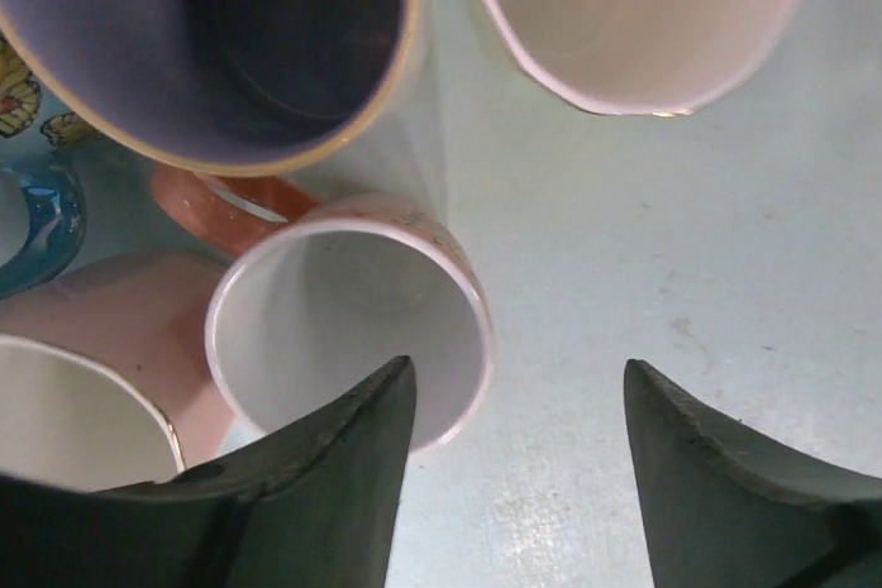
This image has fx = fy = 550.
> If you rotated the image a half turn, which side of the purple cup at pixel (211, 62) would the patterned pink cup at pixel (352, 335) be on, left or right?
left
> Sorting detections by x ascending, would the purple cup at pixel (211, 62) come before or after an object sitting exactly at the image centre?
before
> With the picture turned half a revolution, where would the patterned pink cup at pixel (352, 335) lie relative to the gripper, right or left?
right
